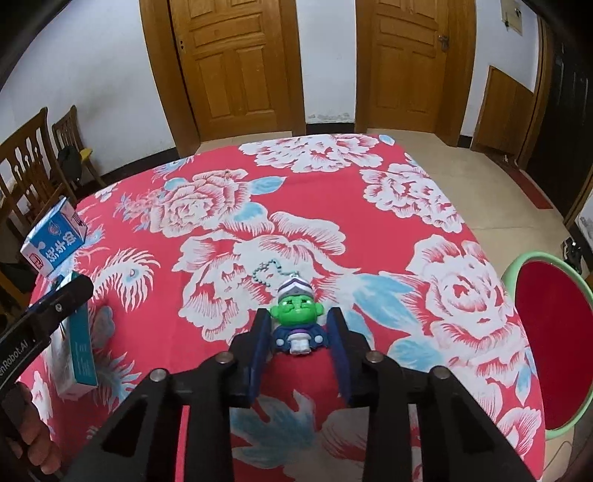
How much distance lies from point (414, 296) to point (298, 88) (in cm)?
153.9

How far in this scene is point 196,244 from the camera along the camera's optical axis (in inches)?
6.92

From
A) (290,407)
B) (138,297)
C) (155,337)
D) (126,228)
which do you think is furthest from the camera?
(126,228)

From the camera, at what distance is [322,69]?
107.5 centimetres

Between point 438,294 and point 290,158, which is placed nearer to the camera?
point 438,294

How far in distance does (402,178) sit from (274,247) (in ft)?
0.519

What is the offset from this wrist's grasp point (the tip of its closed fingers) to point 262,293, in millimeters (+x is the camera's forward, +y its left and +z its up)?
(16, 23, 14)

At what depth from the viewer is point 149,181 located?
0.866 feet

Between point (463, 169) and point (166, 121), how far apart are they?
2.173 metres

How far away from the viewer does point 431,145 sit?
145.0 cm

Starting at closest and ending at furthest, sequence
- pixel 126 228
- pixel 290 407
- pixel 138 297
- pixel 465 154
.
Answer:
pixel 290 407
pixel 138 297
pixel 126 228
pixel 465 154

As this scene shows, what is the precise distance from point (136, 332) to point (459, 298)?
231mm

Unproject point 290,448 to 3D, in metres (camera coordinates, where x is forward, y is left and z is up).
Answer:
(0.086, 0.003, -0.097)

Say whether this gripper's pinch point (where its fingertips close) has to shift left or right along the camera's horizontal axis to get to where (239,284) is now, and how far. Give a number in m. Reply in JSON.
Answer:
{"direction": "left", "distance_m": 0.040}

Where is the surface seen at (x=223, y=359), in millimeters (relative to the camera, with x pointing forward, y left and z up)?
(76, 28, -38)

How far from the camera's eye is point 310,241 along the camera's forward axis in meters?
0.168

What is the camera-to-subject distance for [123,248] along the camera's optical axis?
18.5 centimetres

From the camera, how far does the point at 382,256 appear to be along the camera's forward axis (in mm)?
155

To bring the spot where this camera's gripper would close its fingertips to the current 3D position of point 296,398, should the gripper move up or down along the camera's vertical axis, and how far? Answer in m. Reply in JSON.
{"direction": "down", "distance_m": 0.037}

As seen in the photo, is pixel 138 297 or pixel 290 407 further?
pixel 138 297

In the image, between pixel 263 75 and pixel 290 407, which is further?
pixel 263 75

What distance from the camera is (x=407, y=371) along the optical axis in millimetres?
72

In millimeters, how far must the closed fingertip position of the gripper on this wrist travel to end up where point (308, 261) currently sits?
45

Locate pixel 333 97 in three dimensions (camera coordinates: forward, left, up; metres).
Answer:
(1.242, -0.243, 1.075)

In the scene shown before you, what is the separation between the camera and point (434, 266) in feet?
0.475

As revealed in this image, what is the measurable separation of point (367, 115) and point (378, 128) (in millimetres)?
270

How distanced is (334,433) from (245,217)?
17.3cm
